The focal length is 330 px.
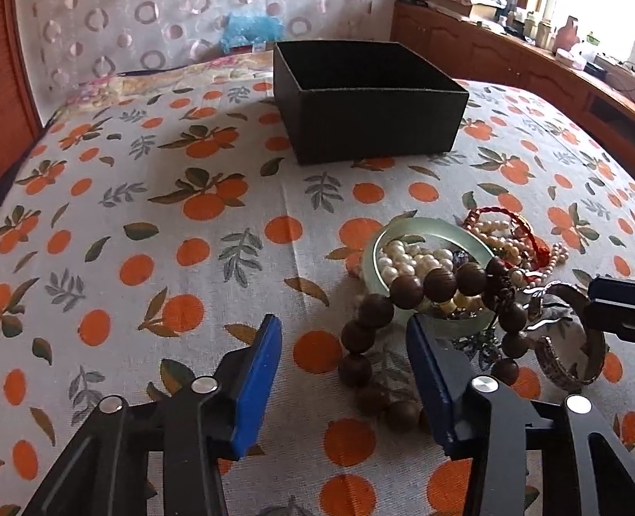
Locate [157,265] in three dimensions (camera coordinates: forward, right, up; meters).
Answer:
(0.166, -0.088, -0.005)

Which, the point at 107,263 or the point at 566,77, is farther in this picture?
the point at 566,77

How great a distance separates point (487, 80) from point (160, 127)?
5.304 feet

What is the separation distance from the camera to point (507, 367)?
0.120m

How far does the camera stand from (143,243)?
17.5 centimetres

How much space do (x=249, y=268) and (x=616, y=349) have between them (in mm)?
226

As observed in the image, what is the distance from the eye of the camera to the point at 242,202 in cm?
19.8

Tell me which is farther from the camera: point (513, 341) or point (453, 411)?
point (513, 341)

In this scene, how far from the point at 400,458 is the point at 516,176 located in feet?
0.771

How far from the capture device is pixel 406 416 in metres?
0.116

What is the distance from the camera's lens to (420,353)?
94mm

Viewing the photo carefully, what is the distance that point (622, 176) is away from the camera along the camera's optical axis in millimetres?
266

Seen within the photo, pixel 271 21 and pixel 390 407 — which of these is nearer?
pixel 390 407

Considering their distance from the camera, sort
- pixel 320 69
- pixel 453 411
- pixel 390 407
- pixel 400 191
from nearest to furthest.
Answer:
pixel 453 411
pixel 390 407
pixel 400 191
pixel 320 69

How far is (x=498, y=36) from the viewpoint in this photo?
1124 millimetres

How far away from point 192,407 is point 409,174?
0.204 m

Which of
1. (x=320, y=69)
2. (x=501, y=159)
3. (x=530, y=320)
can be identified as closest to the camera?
(x=530, y=320)

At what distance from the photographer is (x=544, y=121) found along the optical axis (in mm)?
322

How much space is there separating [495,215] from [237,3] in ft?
6.714

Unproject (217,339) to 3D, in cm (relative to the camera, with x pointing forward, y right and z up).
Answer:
(14.2, -4.6, -3.7)

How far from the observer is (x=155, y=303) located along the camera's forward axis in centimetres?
15.1

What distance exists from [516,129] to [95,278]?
0.399 metres

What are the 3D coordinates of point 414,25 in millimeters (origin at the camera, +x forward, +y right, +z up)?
(1629, 586, 1460)
